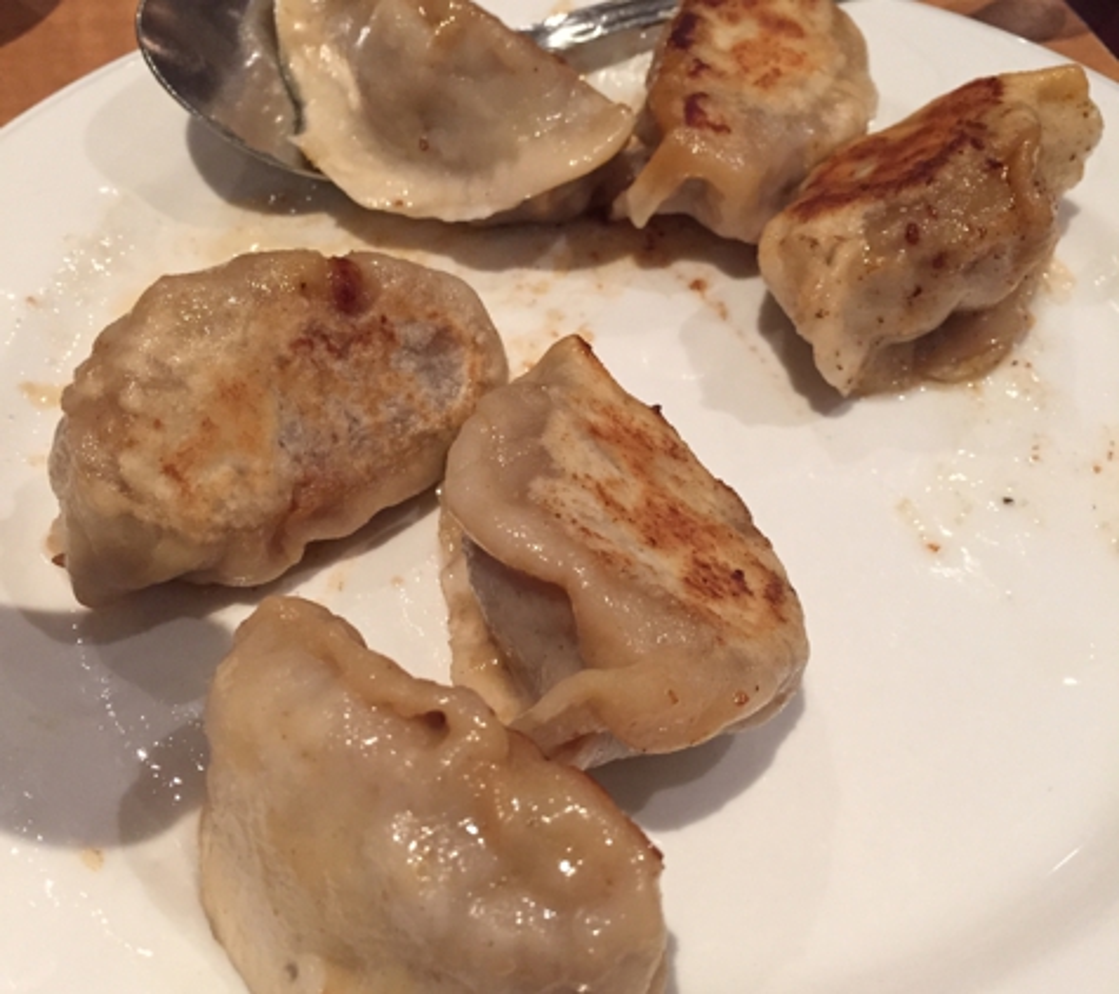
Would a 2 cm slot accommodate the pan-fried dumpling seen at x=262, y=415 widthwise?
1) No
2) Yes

1

